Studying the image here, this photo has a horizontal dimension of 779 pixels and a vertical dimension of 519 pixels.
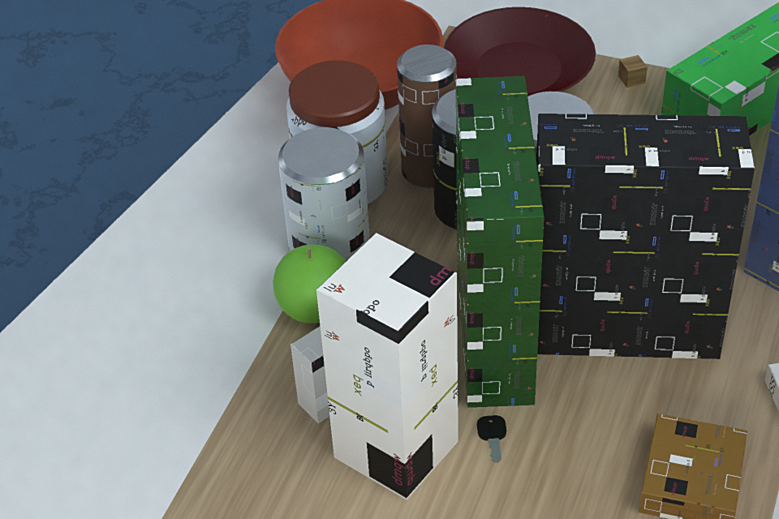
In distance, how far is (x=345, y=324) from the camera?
1042 millimetres

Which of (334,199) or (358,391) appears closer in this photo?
(358,391)

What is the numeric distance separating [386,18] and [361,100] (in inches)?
9.75

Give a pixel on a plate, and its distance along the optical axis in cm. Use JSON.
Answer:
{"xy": [522, 48], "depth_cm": 153.6}

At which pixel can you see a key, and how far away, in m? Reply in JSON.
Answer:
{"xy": [492, 433], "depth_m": 1.182}

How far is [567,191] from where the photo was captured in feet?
3.640

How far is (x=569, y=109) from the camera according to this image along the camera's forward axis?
141.5cm

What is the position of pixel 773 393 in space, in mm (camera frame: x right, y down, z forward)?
(311, 109, 1195)

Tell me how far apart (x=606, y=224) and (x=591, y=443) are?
0.587ft

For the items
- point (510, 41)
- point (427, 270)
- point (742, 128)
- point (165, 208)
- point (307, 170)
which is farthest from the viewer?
point (510, 41)

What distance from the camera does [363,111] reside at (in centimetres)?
130.2

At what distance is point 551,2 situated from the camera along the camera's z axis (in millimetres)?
1599

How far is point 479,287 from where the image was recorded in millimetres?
1104

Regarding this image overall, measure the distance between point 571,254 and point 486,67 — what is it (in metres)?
0.410

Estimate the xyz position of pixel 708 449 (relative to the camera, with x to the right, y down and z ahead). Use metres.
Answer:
(0.245, 0.146, 1.133)

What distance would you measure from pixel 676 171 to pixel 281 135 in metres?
0.492

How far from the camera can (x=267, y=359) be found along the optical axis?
1.250 metres

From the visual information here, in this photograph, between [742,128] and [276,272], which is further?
[276,272]

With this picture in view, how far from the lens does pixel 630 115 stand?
1129 millimetres
